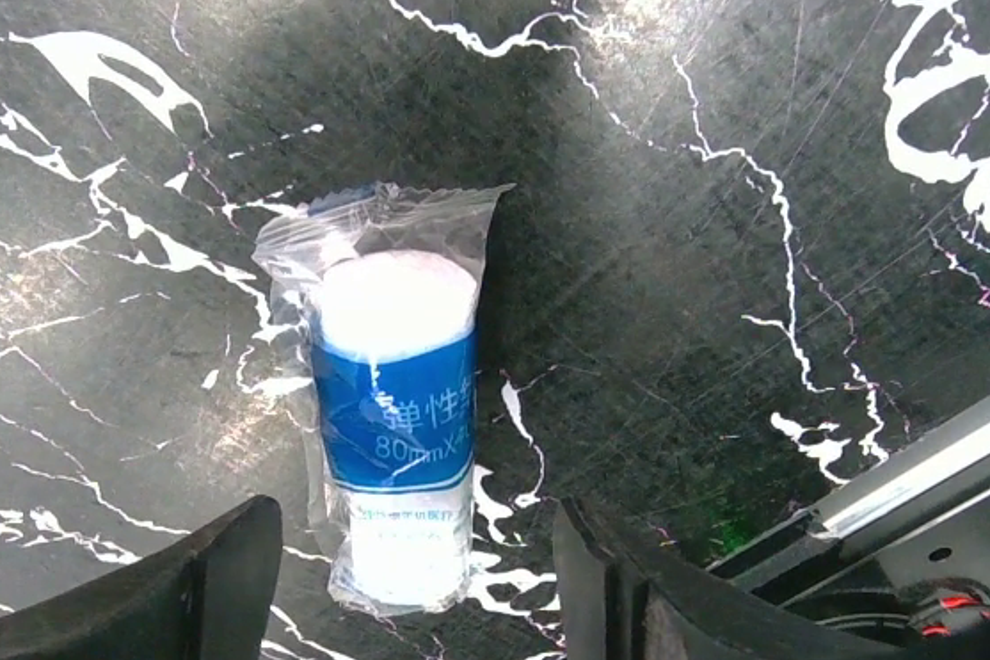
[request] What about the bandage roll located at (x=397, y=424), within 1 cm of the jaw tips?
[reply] No.
